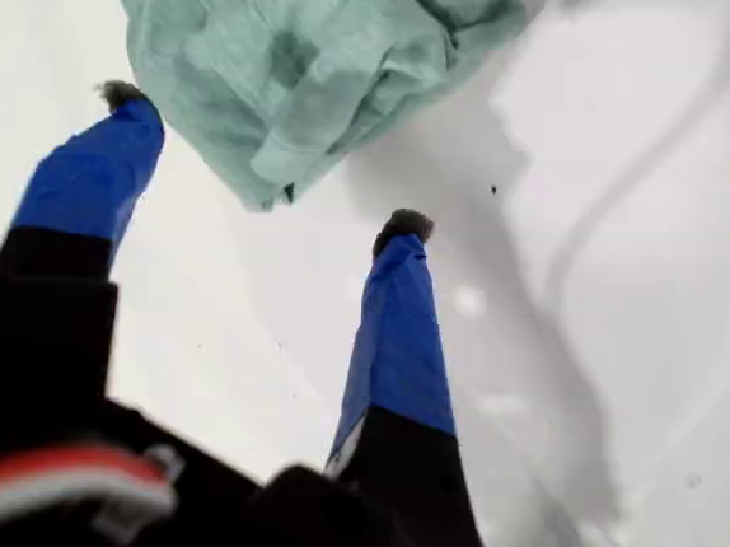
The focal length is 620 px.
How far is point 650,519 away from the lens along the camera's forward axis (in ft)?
0.877

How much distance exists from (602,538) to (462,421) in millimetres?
81

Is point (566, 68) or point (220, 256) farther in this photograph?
point (220, 256)

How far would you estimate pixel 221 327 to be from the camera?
1.032 ft

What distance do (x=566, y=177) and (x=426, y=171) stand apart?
53mm

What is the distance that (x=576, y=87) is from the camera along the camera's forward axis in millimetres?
215

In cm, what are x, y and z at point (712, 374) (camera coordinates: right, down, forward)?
(13.1, 3.8, 23.4)

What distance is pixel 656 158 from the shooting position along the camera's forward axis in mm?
214

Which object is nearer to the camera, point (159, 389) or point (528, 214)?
point (528, 214)

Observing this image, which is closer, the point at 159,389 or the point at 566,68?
the point at 566,68

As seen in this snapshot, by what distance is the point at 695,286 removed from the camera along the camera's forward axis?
225mm

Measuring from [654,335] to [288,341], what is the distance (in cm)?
16.1

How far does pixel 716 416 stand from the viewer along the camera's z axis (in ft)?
0.787

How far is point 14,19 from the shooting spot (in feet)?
1.057

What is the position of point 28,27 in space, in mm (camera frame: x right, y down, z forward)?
(-169, -124, 321)

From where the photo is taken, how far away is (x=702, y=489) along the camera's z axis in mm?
253

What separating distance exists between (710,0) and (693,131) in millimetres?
40
